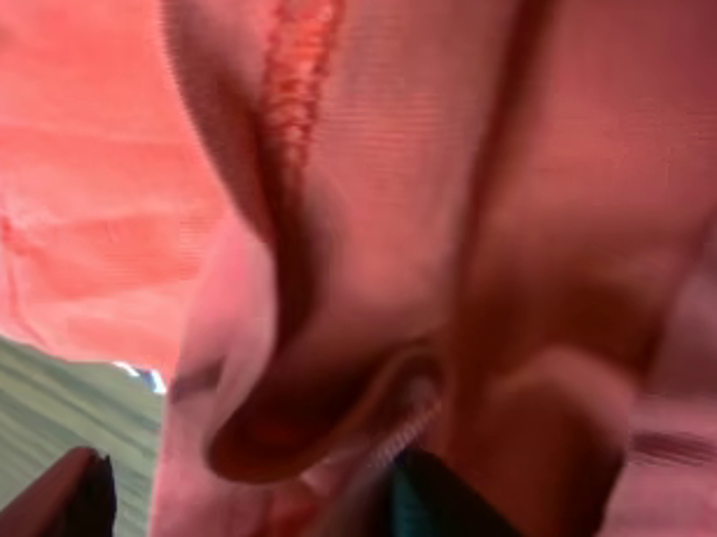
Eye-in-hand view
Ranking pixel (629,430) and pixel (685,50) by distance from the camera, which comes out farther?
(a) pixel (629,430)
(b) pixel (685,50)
a
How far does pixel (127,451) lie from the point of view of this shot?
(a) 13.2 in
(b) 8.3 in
b
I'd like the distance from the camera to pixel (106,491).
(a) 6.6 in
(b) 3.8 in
b
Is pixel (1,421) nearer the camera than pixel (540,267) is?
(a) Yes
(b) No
b
